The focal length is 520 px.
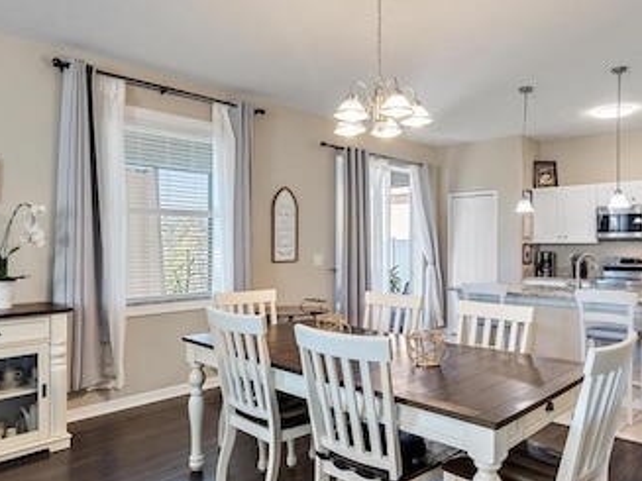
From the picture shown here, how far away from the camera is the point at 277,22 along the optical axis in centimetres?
337

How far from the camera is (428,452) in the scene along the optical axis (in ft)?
7.00

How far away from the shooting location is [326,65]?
4.09 meters

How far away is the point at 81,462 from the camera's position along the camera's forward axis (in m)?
3.25

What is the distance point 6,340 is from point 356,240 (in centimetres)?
335

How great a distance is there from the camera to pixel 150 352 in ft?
14.3

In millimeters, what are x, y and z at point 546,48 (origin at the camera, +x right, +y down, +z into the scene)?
(1614, -1356, 3632)

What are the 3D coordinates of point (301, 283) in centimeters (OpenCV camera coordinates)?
(-17, 45, 535)

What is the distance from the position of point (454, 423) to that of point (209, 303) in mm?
3249

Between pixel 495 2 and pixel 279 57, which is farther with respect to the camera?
pixel 279 57

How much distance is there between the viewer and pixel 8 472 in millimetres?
3165

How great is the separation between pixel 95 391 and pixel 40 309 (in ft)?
3.10

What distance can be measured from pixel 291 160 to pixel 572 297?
114 inches

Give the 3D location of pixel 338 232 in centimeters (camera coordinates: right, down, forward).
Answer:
(22, -7, 566)

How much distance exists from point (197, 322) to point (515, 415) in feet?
11.2

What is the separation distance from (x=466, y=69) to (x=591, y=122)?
2549mm

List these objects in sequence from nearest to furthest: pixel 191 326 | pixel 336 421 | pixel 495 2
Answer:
pixel 336 421 → pixel 495 2 → pixel 191 326

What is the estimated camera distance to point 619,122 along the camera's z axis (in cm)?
578

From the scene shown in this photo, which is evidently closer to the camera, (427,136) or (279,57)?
(279,57)

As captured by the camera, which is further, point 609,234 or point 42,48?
point 609,234

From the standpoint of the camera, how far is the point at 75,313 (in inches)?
149

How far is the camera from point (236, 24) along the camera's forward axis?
342 cm

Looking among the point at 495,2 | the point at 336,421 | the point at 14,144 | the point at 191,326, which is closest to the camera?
the point at 336,421
